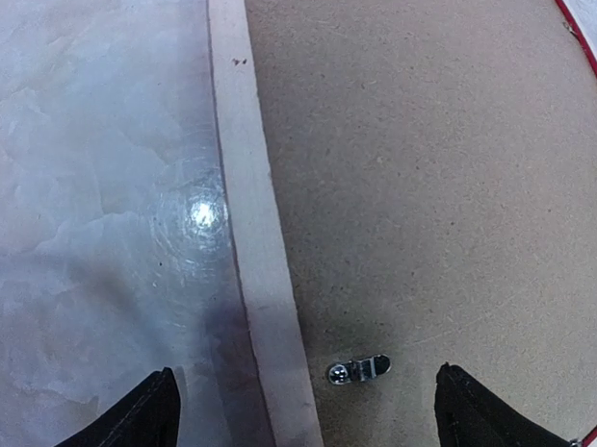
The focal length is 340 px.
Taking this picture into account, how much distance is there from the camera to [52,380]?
9.5 cm

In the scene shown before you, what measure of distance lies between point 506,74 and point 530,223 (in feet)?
0.314

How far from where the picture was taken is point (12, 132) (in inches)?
4.19

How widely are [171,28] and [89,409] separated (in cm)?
16.3

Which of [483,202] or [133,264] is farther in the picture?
[483,202]

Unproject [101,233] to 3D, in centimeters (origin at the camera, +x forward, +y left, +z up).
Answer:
(11.0, 7.2, -0.4)

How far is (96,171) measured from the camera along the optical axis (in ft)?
0.372

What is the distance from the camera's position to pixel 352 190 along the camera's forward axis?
0.132 metres

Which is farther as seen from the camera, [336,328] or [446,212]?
[446,212]

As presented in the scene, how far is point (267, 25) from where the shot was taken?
0.140m

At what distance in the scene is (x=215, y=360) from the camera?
0.365 ft

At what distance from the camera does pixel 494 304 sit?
13.6cm

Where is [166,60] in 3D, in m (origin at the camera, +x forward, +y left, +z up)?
(0.127, 0.057, 0.070)

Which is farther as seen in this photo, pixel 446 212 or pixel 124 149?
pixel 446 212

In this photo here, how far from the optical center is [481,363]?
127mm

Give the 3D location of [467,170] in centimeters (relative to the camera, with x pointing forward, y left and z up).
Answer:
(14.7, -8.0, 2.5)

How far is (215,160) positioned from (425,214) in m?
0.088

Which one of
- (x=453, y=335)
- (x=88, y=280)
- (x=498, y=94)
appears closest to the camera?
(x=88, y=280)

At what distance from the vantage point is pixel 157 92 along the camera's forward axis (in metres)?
0.124

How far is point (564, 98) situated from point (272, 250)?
0.783ft

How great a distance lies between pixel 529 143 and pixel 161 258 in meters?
0.198

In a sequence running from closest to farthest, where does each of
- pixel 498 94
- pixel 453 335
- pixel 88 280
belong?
pixel 88 280, pixel 453 335, pixel 498 94

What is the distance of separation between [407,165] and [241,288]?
85 millimetres
